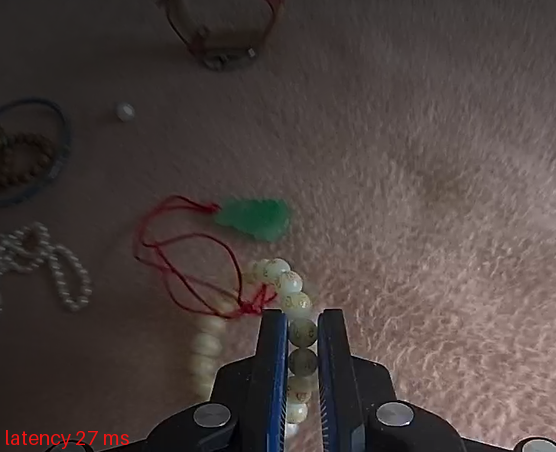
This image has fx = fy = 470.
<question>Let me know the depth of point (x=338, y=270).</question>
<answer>16.5 cm.</answer>
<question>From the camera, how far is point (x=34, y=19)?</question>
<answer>31.0 cm.</answer>
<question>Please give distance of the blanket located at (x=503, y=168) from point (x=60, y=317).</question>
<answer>18.9 cm.</answer>
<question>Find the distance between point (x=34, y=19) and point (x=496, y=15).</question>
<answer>32.8 cm.</answer>
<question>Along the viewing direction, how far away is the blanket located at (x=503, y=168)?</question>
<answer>16.8 cm.</answer>
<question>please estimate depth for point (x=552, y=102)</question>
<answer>17.8 cm.</answer>
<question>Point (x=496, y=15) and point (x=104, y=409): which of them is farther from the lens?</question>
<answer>Point (x=496, y=15).</answer>
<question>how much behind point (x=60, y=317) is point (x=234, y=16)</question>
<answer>6.8 cm.</answer>
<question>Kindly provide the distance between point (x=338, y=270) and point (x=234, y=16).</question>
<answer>16.4 cm.</answer>
